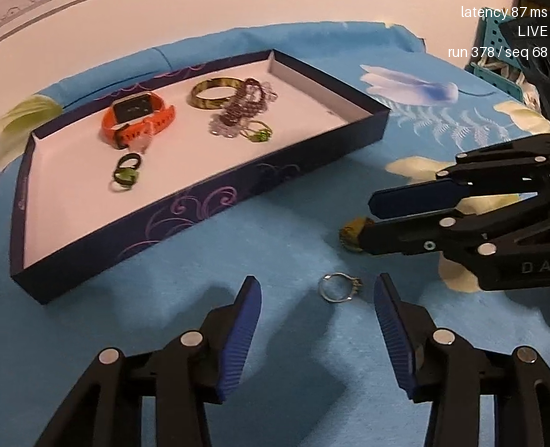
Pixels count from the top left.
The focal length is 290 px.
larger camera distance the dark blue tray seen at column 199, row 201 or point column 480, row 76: point column 480, row 76
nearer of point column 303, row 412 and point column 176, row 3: point column 303, row 412
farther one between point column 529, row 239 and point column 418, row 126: point column 418, row 126
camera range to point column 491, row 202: 186 millimetres
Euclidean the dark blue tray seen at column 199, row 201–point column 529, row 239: 165 millimetres
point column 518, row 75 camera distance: 603 millimetres
